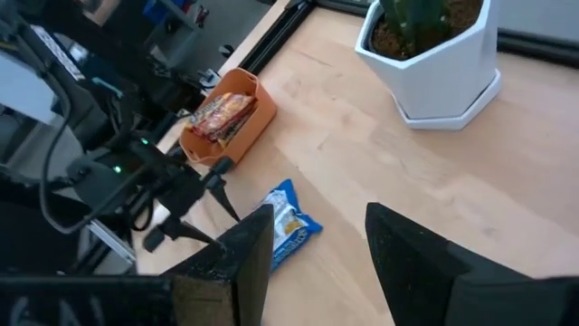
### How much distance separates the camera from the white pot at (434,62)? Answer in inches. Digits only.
11.1

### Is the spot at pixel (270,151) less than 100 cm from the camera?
yep

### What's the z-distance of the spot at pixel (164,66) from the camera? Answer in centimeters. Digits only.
61.8

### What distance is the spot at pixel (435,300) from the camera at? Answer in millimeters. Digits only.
64

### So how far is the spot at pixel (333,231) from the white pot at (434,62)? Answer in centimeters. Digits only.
24.6

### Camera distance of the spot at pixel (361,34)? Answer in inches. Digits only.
13.4

